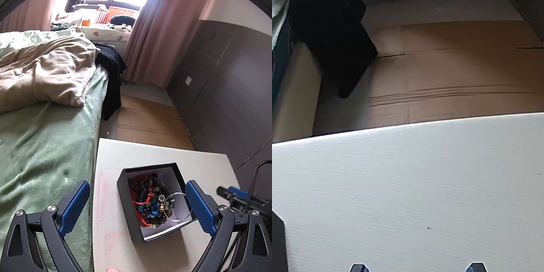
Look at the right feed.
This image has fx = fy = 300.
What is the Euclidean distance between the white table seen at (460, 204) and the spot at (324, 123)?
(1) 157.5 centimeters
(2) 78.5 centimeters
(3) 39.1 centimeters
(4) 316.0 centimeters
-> (2) 78.5 centimeters
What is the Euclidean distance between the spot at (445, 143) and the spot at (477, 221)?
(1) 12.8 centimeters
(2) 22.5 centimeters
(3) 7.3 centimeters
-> (3) 7.3 centimeters
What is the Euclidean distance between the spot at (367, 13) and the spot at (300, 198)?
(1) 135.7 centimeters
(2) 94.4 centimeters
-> (1) 135.7 centimeters
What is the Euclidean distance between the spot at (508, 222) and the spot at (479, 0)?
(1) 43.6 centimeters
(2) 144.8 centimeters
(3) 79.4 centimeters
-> (2) 144.8 centimeters
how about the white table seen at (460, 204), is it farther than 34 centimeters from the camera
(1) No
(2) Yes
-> (1) No
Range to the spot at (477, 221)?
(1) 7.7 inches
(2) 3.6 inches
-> (1) 7.7 inches
